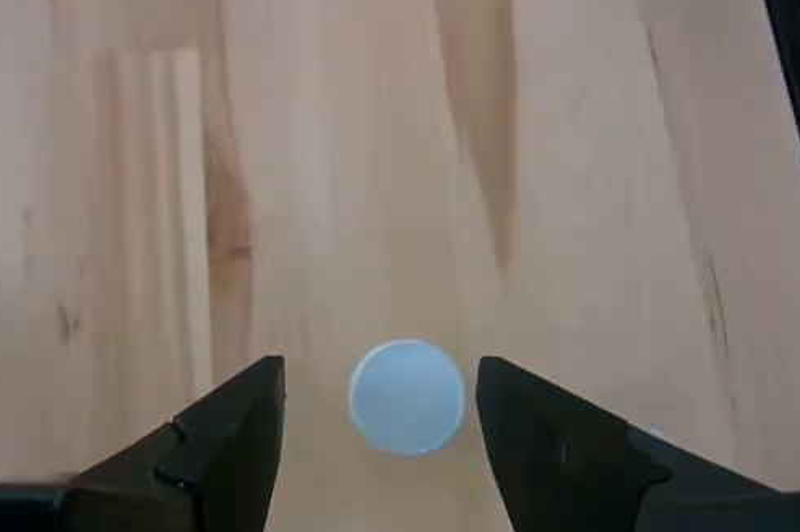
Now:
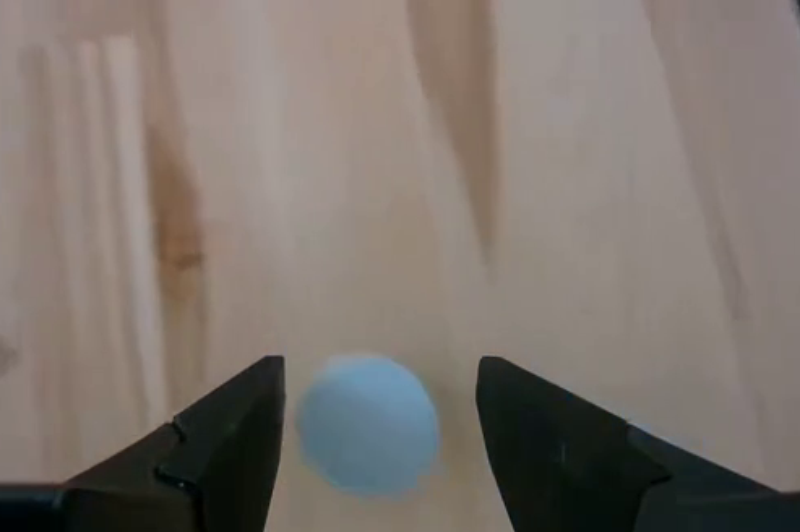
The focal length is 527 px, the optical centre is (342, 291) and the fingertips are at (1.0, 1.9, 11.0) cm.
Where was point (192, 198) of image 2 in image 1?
[243, 197]
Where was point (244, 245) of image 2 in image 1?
[287, 241]
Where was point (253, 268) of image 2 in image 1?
[295, 261]
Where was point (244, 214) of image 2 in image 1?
[288, 214]
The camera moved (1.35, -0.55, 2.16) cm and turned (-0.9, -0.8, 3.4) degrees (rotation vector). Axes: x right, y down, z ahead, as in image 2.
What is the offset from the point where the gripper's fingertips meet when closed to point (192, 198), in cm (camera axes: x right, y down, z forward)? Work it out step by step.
Match in image 1: (243, 197)
Lens distortion: small
Without the rotation = (243, 197) rotated by (0.9, 0.8, -3.4) degrees = (245, 195)
Parallax in x = 245 - 192 = 53 px
Pixels from centre = 245 - 342 = -97 px
Depth = (focal length * move right - pixels from centre * move ahead) / parallax = (527 * 1.35 - (-97) * 2.16) / 53 = (711.45 - (-209.52)) / 53 = 920.97 / 53 = 17.4 cm
Right of the camera = (x - centre x) * depth / focal length = (192 - 342) * 17.4 / 527 = -5.0 cm
Down from the camera = (y - centre y) * depth / focal length = (198 - 291) * 17.4 / 527 = -3.1 cm
Offset = (right, down, depth) - fingertips = (-5.0, -3.1, 17.4) - (1.0, 1.9, 11.0) = (-6.0, -5.0, 6.4) cm
Would the fingertips close on that exact spot? no
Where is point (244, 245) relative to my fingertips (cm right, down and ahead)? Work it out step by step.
Match in image 1: (287, 241)
Lens distortion: small
Without the rotation = (287, 241) rotated by (0.9, 0.8, -3.4) degrees = (291, 236)
Parallax in x = 291 - 244 = 47 px
Pixels from centre = 291 - 342 = -51 px
Depth = (focal length * move right - pixels from centre * move ahead) / parallax = (527 * 1.35 - (-51) * 2.16) / 47 = (711.45 - (-110.16)) / 47 = 821.61 / 47 = 17.5 cm
Right of the camera = (x - centre x) * depth / focal length = (244 - 342) * 17.5 / 527 = -3.3 cm
Down from the camera = (y - centre y) * depth / focal length = (245 - 291) * 17.5 / 527 = -1.5 cm
Offset = (right, down, depth) - fingertips = (-3.3, -1.5, 17.5) - (1.0, 1.9, 11.0) = (-4.3, -3.4, 6.5) cm
Would the fingertips close on that exact spot? no
